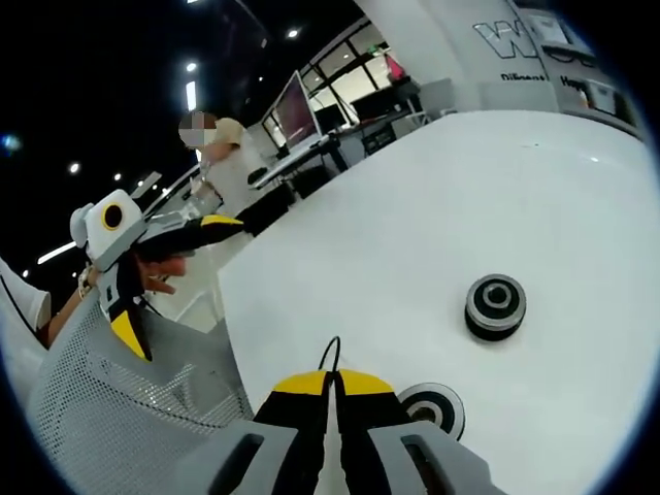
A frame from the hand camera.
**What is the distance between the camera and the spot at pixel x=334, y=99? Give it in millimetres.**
3094 millimetres

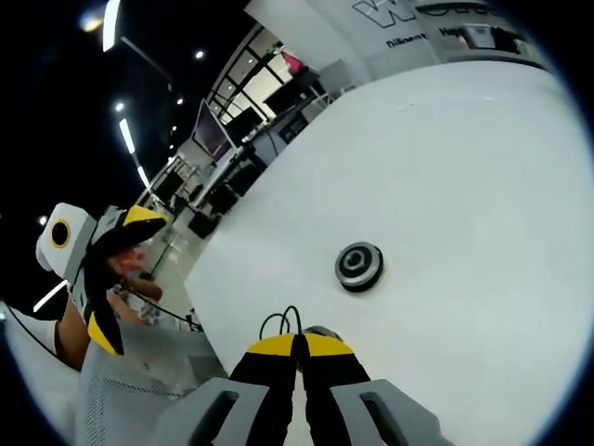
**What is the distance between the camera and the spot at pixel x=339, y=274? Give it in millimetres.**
166 millimetres

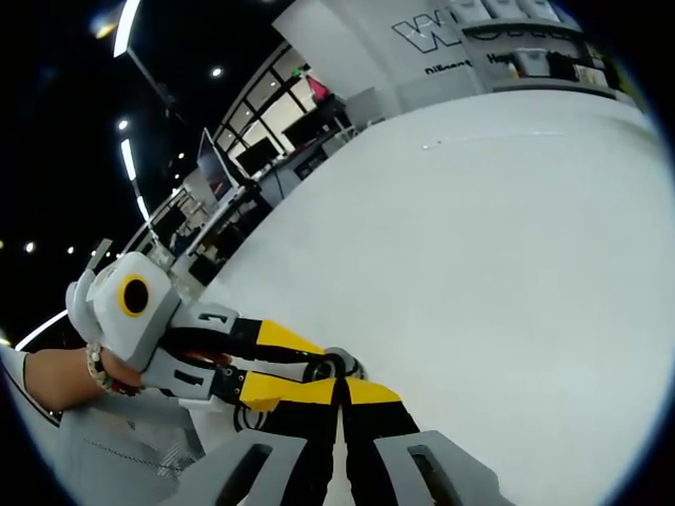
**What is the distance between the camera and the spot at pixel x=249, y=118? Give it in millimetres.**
3119 millimetres

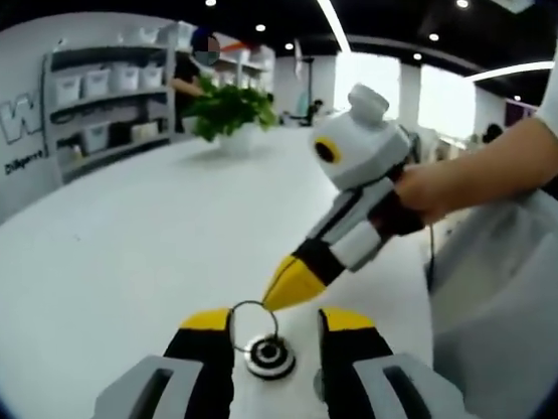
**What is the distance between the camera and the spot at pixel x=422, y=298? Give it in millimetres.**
211 millimetres

